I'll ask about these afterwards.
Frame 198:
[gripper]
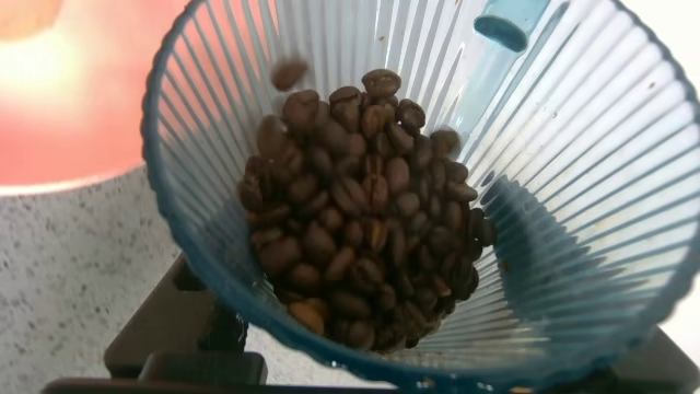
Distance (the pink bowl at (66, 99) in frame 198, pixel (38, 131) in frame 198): 2 centimetres
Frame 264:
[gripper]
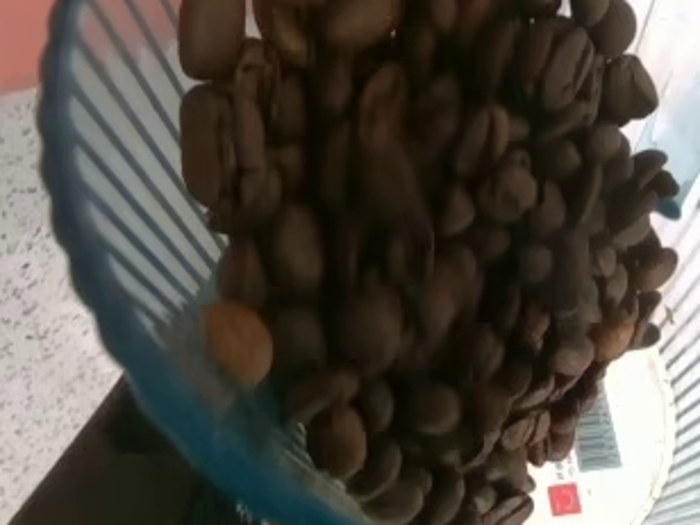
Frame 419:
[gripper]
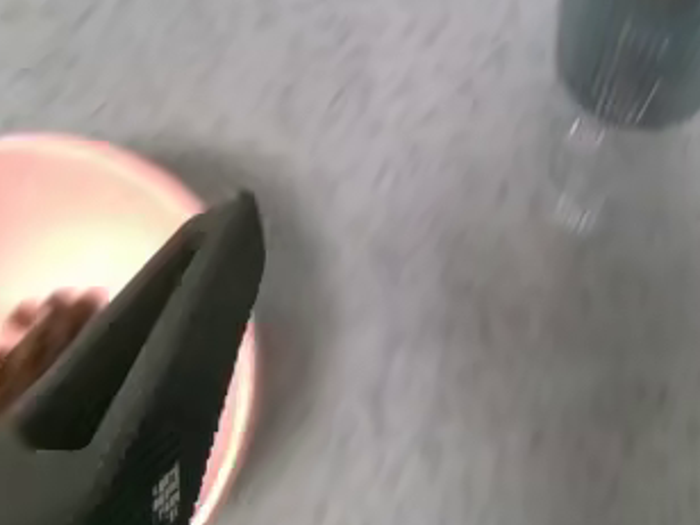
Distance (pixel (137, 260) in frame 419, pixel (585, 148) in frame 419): 18 centimetres
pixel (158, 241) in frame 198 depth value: 21 centimetres
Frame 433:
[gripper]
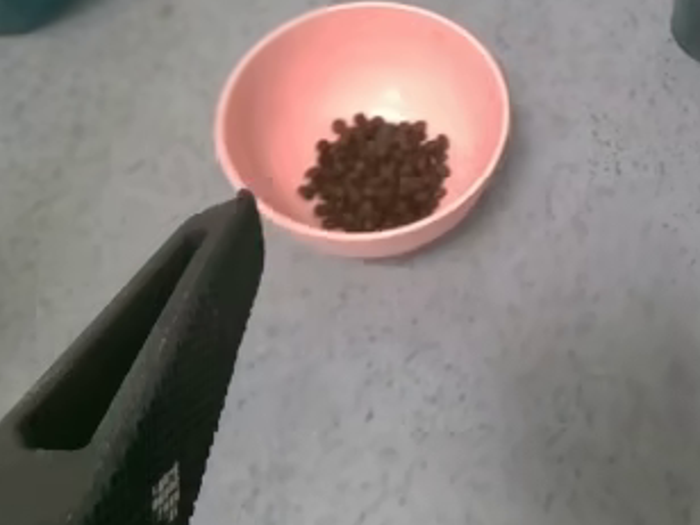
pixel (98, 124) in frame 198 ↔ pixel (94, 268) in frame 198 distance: 9 centimetres
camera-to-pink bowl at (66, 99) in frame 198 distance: 14 centimetres
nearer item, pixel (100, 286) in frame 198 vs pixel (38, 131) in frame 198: pixel (38, 131) in frame 198
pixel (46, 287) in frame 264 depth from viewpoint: 26 centimetres
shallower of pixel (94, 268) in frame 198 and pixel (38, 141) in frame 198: pixel (38, 141) in frame 198
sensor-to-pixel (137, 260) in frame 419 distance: 27 centimetres
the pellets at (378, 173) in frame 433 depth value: 43 centimetres
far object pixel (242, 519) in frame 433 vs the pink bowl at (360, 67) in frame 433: the pink bowl at (360, 67) in frame 433
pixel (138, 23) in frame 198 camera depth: 15 centimetres
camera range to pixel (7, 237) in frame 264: 22 centimetres
